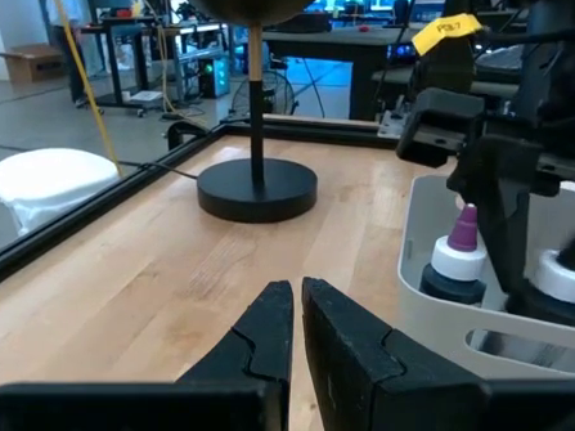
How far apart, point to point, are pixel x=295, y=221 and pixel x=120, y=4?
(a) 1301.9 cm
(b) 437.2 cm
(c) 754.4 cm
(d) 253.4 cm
(b) 437.2 cm

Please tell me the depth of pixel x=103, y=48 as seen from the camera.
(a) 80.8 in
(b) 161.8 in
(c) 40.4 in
(b) 161.8 in

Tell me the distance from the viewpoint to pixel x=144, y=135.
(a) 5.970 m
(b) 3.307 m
(b) 3.307 m

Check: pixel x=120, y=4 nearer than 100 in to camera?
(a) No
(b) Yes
(a) No

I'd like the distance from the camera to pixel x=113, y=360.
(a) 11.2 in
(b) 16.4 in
(a) 11.2 in

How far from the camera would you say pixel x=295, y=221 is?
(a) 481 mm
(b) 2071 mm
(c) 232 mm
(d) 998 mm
(a) 481 mm

